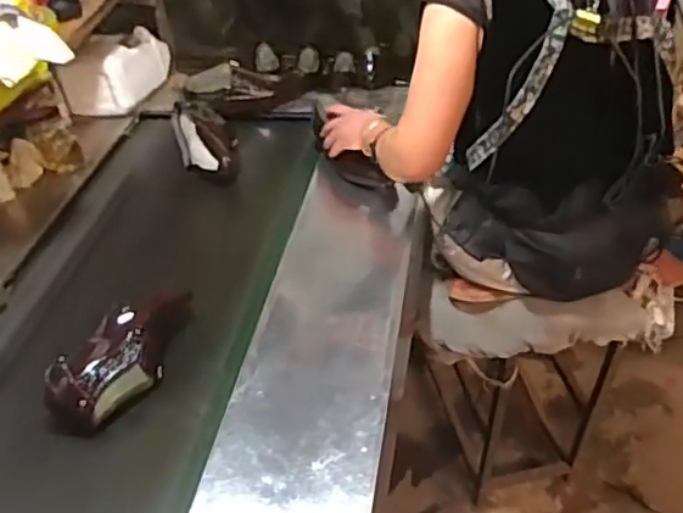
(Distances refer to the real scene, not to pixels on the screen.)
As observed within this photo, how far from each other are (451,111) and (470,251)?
0.827ft

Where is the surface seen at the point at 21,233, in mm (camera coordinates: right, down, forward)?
(-920, -44, 2167)

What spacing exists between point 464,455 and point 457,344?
0.803m

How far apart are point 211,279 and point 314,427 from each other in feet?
1.689

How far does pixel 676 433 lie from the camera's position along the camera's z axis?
1857 millimetres

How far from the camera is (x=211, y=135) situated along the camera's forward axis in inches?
75.41

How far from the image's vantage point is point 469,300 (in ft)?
4.383

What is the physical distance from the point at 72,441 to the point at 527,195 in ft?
2.852

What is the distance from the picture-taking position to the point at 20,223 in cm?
217.4

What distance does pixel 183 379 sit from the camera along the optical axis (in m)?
1.220

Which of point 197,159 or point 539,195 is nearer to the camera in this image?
point 539,195

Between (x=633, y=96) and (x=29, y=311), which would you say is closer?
(x=633, y=96)

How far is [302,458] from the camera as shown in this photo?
938mm

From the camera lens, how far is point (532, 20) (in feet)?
3.486

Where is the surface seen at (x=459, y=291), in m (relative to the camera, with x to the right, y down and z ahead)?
(0.247, 0.078, 1.378)

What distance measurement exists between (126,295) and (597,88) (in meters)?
1.066

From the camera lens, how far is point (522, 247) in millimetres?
1228

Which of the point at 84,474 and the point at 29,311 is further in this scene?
the point at 29,311

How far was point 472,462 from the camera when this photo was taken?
1964 mm

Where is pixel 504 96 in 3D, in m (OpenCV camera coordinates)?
(0.267, -0.247, 1.114)

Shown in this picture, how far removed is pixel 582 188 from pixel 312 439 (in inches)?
23.64

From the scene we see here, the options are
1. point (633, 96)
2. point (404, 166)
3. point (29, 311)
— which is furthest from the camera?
point (29, 311)

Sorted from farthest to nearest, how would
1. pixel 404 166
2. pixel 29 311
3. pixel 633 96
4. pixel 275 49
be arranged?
pixel 275 49 → pixel 29 311 → pixel 404 166 → pixel 633 96
